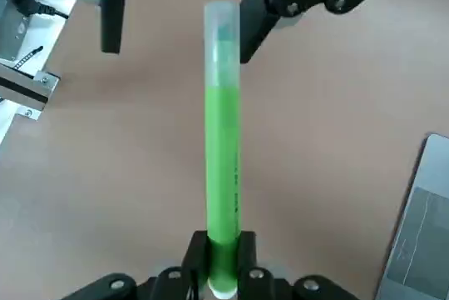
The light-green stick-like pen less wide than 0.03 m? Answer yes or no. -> yes
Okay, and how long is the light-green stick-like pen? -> ~0.128 m
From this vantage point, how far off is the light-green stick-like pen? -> ~0.137 m
